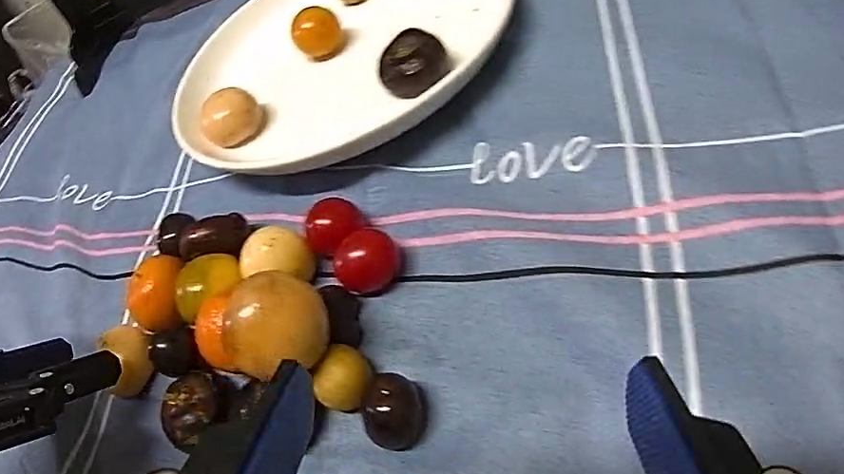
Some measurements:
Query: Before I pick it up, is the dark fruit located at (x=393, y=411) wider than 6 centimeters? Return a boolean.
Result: False
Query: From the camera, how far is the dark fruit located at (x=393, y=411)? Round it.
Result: 0.22 meters
